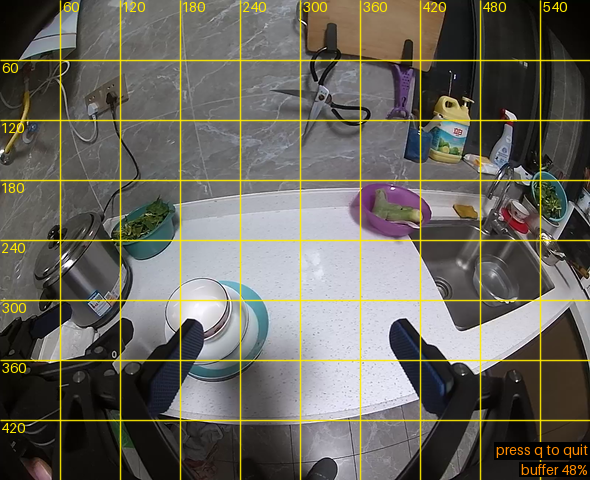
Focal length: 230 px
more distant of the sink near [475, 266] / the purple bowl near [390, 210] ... sink
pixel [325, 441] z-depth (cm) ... 78.2
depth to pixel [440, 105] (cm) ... 46.3
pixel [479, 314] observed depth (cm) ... 59.0
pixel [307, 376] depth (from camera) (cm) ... 33.7
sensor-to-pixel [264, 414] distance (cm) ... 28.8
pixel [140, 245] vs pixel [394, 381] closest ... pixel [394, 381]
